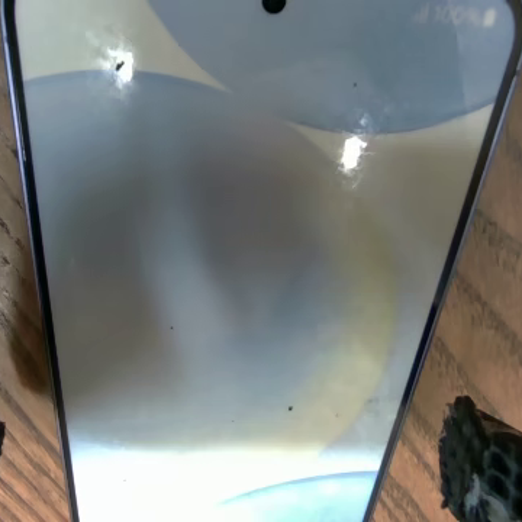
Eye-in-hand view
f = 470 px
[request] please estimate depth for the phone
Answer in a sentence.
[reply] The depth is 7.3 cm.
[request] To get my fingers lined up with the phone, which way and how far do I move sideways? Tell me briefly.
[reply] Roughly 0.6 cm to the right.
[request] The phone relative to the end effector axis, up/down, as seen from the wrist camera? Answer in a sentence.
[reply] Go 5.8 cm up.
